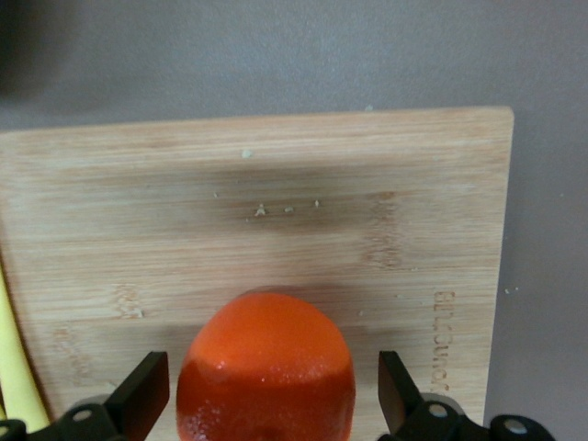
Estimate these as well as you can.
### Current distance from fingertips to the orange, in cm?
The orange is 4.3 cm away.

